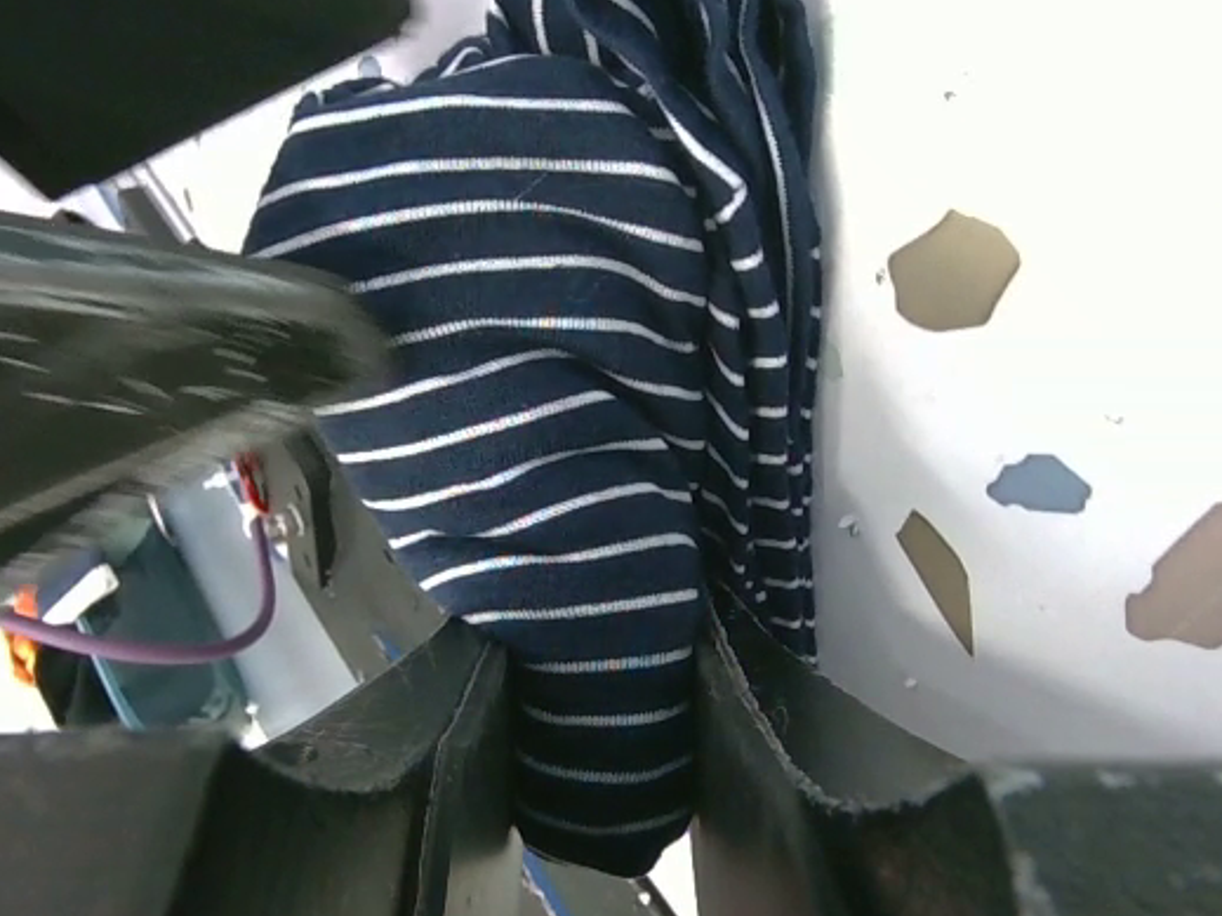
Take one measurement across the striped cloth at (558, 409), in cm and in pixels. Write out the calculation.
Actual size ≈ 5.9 cm
Edge pixels: (369, 503), (818, 281)
Size in the image = √((818 - 369)² + (503 - 281)²) = 501 px
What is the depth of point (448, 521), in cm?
10.7
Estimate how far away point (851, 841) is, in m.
0.047
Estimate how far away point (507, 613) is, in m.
0.105
